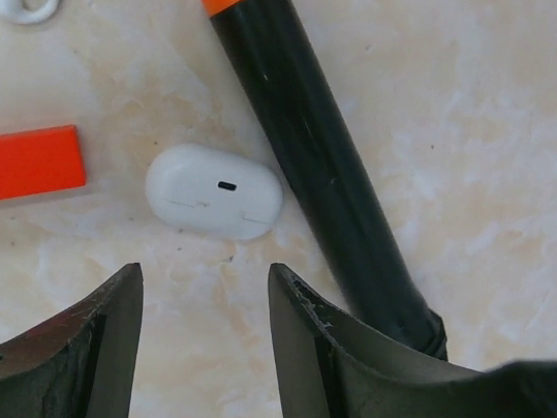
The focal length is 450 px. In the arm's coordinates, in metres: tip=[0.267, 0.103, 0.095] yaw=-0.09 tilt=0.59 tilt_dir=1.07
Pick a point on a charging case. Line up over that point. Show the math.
Charging case: pixel (215, 193)
Where the gripper would land: (173, 220)
Gap right in the image ~ 0.018 m
Gap up in the image ~ 0.012 m
Image right, in the arm's axes = (cos(yaw), sin(yaw)) = (cos(-0.09), sin(-0.09)) = (0.996, -0.090)
Image up, in the arm's axes = (-sin(yaw), cos(yaw)) = (0.090, 0.996)
Move = gap right * image right + gap up * image up = 0.018 * (0.996, -0.090) + 0.012 * (0.090, 0.996) = (0.019, 0.010) m
New position = tip + move = (0.267, 0.103) + (0.019, 0.010) = (0.286, 0.113) m
Distance to move = sqrt(0.019**2 + 0.010**2) = 0.021 m
Lined up to begin with (within 0.02 m)? 0.021 >= 0.02, so no
